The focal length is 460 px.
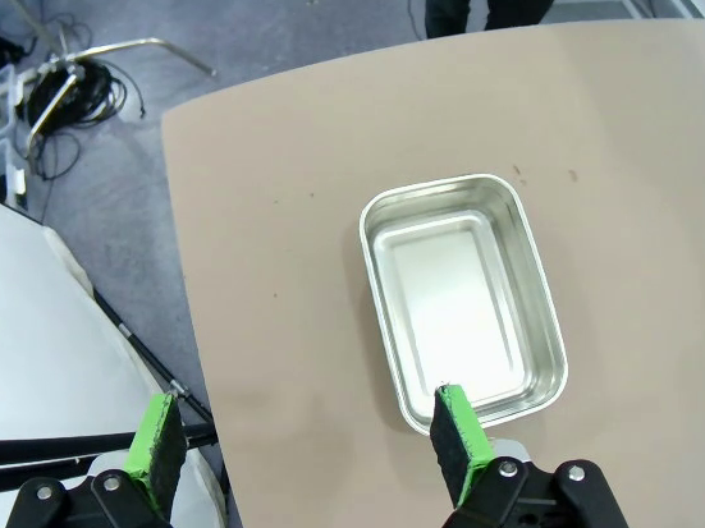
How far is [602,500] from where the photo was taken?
0.081 metres

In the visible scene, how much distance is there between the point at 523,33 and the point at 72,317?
118.6cm

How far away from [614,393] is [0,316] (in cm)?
104.2

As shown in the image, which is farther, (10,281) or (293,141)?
(10,281)

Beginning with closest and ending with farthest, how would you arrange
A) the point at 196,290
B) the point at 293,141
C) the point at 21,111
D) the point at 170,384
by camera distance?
the point at 196,290, the point at 293,141, the point at 170,384, the point at 21,111

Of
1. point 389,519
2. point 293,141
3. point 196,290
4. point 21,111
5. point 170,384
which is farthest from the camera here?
point 21,111

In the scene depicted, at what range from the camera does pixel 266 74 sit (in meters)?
1.445

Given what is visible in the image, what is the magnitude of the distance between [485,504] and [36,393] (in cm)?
89.3

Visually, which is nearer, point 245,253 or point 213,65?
point 245,253

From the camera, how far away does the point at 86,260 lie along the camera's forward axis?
52.96 inches

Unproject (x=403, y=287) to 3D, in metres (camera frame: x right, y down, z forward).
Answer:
(0.043, 0.019, 0.384)

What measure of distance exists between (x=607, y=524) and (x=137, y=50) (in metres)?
1.923

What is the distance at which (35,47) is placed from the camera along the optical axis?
1573mm

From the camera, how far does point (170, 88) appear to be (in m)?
1.476

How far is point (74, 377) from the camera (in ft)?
2.837

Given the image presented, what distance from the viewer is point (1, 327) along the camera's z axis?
736 millimetres

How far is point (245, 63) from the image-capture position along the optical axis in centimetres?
145.6

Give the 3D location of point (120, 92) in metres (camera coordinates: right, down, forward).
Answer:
(-0.842, -0.636, 1.479)

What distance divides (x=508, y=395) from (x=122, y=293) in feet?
4.185

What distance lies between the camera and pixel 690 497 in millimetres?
323

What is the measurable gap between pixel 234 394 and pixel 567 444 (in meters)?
0.284

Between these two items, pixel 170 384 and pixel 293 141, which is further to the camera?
pixel 170 384

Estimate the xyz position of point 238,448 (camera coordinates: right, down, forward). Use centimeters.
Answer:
(-9.2, 15.0, 35.1)
